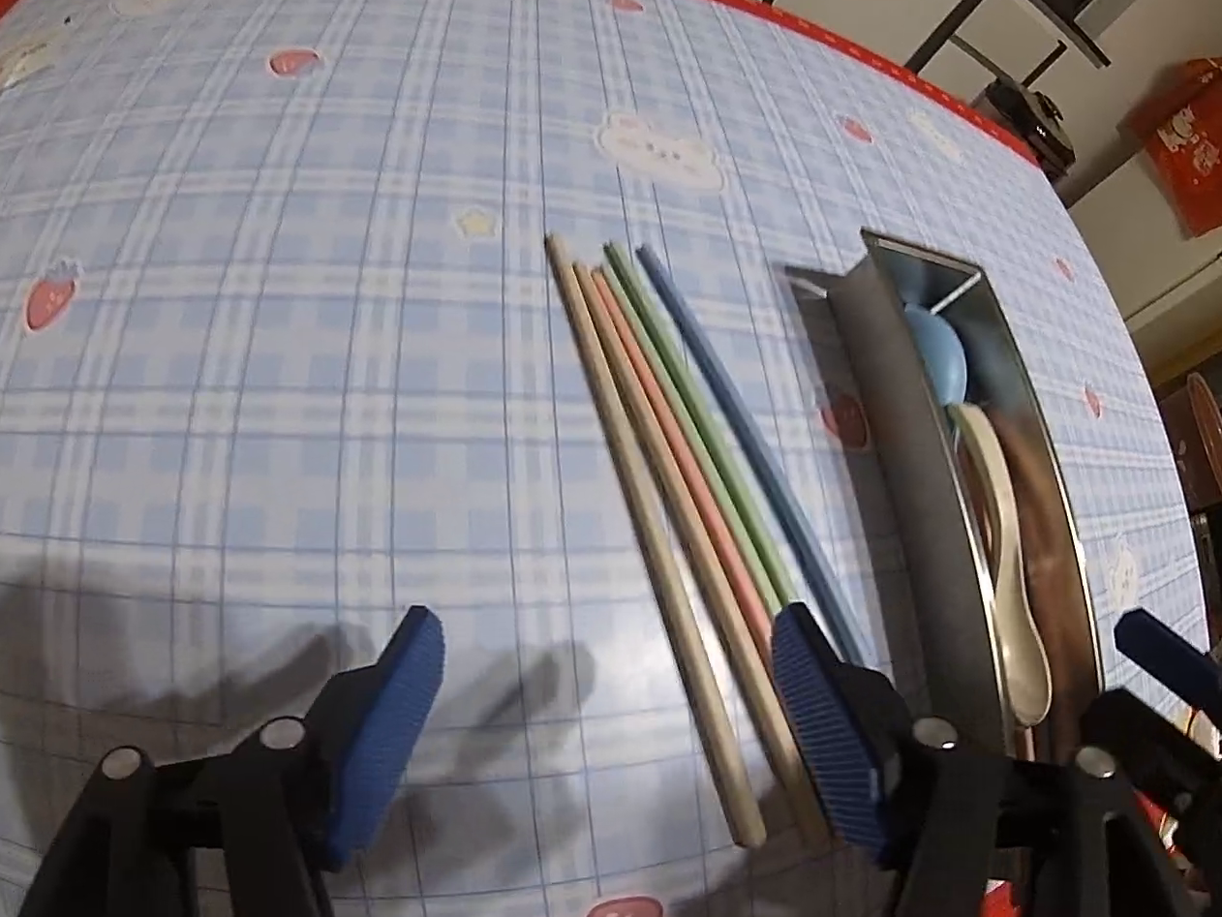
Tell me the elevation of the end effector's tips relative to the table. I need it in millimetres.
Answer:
43 mm
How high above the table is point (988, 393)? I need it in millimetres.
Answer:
16 mm
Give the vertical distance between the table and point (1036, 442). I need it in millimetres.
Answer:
34 mm
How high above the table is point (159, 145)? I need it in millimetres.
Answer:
0 mm
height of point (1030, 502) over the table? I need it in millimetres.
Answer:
20 mm
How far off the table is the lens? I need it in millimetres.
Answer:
171 mm
